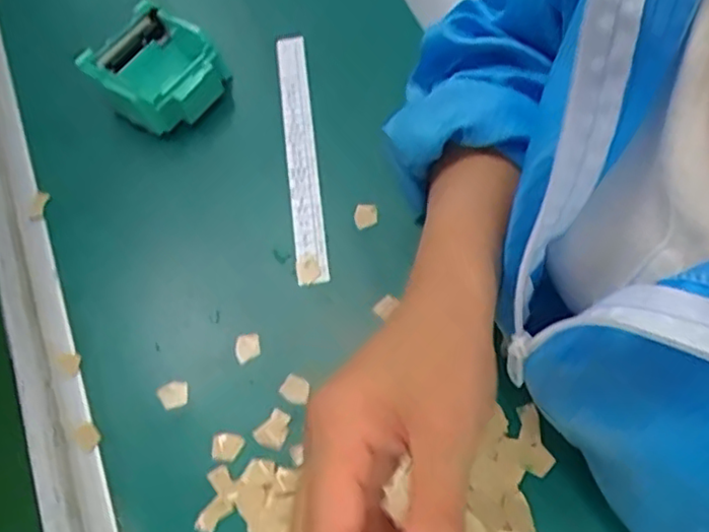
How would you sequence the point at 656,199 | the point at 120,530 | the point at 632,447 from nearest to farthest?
the point at 656,199 < the point at 632,447 < the point at 120,530

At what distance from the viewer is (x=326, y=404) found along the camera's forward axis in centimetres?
24.6

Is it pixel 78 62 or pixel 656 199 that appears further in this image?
pixel 78 62

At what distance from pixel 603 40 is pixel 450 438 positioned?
0.455 feet

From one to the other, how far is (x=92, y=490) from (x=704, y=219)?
32.3 centimetres

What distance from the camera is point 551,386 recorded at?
0.976 feet

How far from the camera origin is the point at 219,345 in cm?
41.0

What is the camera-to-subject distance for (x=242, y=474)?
1.208ft

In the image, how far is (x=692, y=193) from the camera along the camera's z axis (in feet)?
0.72

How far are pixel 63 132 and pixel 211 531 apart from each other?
0.29 meters

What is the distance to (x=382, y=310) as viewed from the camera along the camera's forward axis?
1.369ft

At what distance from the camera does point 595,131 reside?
0.23 meters

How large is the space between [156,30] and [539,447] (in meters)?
0.39

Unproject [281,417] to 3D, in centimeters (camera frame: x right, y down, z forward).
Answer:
(-4.1, 8.5, 38.5)

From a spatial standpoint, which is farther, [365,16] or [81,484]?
[365,16]

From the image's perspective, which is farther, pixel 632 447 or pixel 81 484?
pixel 81 484

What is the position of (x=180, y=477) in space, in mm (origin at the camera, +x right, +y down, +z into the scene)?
(-94, 114, 372)

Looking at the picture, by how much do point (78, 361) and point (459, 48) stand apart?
28.5 cm

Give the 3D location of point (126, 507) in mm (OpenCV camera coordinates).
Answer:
(-120, 127, 363)

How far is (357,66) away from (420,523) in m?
0.60

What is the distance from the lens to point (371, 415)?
238 millimetres

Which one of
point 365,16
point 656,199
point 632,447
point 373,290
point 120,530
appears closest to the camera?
point 656,199

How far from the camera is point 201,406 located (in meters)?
0.39
